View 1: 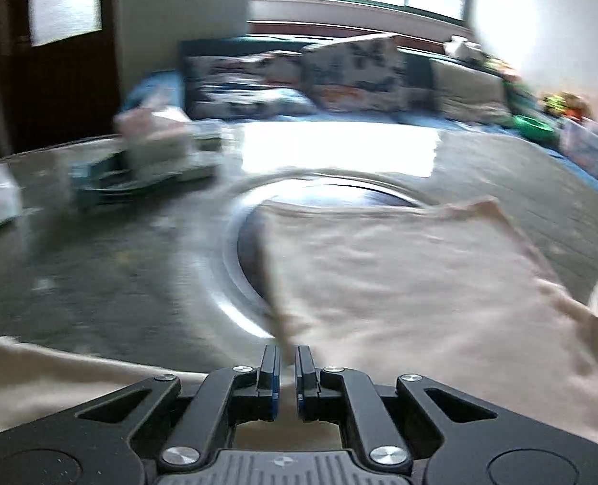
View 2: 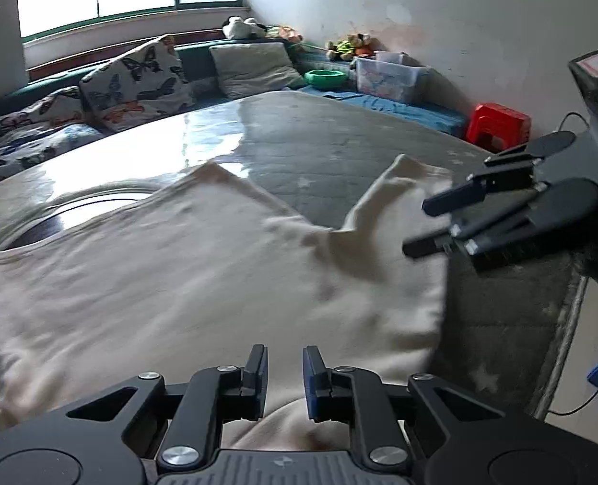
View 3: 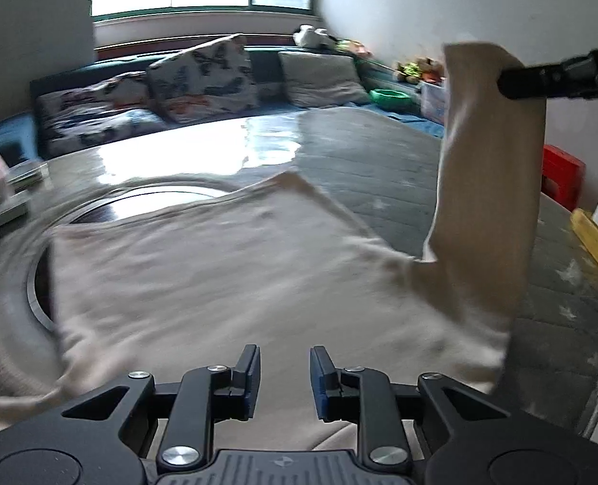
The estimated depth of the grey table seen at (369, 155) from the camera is 21.3 inches.
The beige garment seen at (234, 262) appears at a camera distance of 11.7 inches.
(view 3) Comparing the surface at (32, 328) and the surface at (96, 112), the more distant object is the surface at (96, 112).
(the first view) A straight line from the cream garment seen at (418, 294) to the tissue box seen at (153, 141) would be 13.4 inches long.
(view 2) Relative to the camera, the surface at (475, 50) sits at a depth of 68.2 inches.
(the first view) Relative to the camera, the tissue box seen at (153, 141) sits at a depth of 15.5 inches.
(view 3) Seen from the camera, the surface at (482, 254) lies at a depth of 9.5 inches.
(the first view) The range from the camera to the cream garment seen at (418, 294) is 10.9 inches.
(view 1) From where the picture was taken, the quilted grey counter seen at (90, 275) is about 10.4 inches away.
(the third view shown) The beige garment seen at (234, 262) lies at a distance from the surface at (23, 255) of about 8.8 inches.
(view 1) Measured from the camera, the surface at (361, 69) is 74.1 inches away.
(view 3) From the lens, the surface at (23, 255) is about 11.0 inches away.
